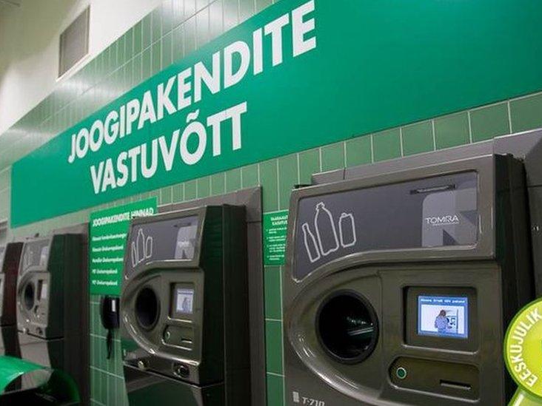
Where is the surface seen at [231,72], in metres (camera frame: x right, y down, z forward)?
(-0.17, -0.58, 2.23)

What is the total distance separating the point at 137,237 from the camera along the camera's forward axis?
84.7 inches

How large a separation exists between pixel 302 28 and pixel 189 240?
0.90 metres

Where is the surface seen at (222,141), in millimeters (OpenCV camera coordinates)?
(-217, -275, 2259)

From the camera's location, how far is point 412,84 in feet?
4.93

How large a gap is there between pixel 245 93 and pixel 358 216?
1060 millimetres

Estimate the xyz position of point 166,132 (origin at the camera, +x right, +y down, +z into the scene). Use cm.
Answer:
(-55, -37, 264)

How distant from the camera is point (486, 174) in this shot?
107 cm

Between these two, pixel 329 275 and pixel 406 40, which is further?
pixel 406 40

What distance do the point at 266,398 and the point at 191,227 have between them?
717 mm

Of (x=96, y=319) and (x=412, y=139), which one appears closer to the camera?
(x=412, y=139)

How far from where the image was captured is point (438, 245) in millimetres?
1094

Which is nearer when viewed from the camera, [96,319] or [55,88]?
[96,319]

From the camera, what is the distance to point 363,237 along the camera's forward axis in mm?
1241

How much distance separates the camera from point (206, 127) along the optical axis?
93.1 inches

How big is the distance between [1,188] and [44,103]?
5.15ft

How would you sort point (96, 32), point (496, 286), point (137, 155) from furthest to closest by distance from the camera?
point (96, 32)
point (137, 155)
point (496, 286)

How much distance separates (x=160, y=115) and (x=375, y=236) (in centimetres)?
178

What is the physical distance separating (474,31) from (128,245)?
5.20ft

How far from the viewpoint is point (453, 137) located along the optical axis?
1.40 meters

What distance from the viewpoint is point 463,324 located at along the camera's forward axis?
1.05 metres

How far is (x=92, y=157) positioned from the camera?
340 centimetres

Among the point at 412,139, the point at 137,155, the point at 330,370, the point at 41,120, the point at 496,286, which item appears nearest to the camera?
the point at 496,286
